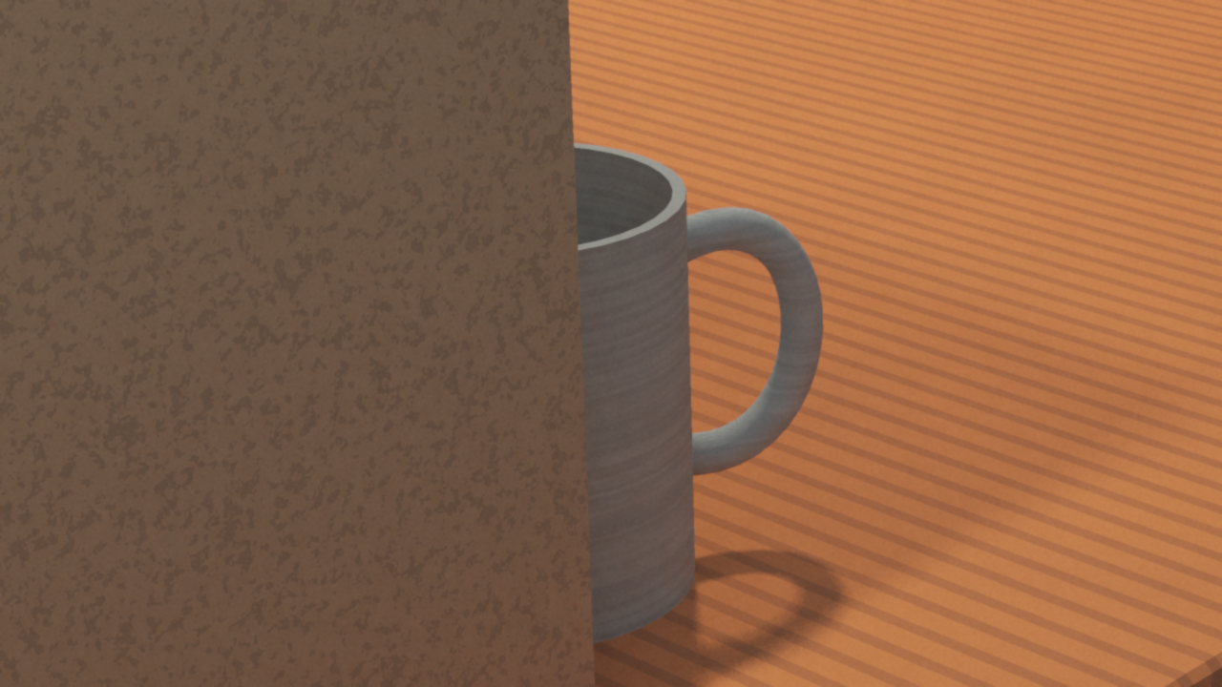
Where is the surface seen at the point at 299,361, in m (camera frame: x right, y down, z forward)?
(-0.056, 0.003, 0.537)

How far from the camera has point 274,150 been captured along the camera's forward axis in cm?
52.0

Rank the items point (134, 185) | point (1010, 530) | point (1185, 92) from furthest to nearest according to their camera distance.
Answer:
point (1185, 92) > point (1010, 530) > point (134, 185)

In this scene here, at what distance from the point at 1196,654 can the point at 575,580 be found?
14.4 cm

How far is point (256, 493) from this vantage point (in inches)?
21.21

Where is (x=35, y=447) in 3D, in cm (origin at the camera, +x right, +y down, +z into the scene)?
(-9.8, 1.8, 50.6)

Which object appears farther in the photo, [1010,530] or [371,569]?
[1010,530]

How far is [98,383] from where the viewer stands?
1.675 ft

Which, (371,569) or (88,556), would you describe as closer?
(88,556)

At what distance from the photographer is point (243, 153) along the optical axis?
516mm

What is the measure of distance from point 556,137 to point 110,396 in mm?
102

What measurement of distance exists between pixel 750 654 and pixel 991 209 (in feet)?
0.973

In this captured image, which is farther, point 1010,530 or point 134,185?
point 1010,530

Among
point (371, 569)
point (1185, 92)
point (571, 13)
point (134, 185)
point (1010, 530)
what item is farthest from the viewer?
point (571, 13)

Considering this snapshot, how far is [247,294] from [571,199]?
73 mm

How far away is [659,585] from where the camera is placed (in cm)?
66.5

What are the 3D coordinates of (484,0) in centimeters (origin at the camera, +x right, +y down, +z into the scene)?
(-2.3, -6.3, 54.1)

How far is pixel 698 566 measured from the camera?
69.2 cm

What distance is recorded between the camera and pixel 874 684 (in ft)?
2.088

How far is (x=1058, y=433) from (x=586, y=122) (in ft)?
0.971

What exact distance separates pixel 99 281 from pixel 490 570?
0.371 ft

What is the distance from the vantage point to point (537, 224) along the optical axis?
56.4 cm

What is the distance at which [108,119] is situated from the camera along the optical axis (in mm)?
497
